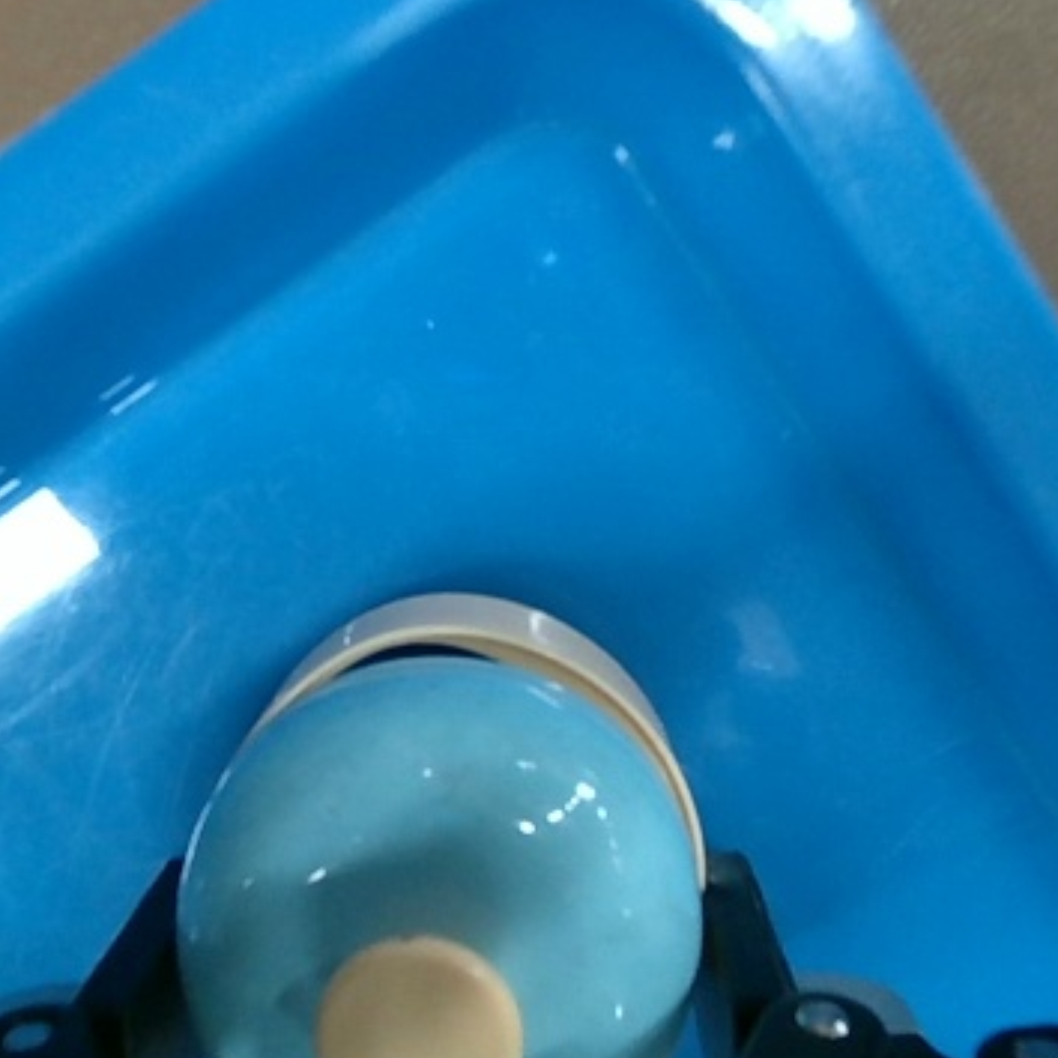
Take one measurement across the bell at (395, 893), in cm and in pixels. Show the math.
True size ≈ 5.5 cm
Opposite edges: (183, 893), (697, 893)
Size in the image = 697 - 183 = 514 px
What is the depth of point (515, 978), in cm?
11.2
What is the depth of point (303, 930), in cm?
11.3
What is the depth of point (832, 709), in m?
0.159
